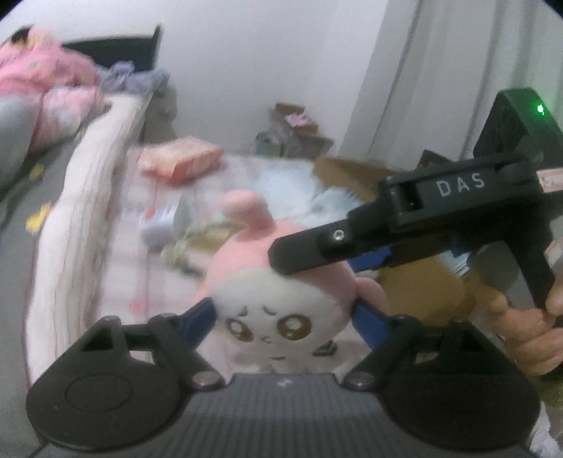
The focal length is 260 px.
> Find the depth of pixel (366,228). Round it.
I'd say 11 centimeters.
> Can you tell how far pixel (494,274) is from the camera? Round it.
I'd say 11 centimeters.
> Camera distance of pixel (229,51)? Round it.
It's roughly 153 centimeters from the lens.
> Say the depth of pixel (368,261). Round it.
It's about 18 centimeters away.
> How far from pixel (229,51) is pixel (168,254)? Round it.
About 188 centimeters, straight-line.
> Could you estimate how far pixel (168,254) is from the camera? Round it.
Somewhere near 30 centimeters.
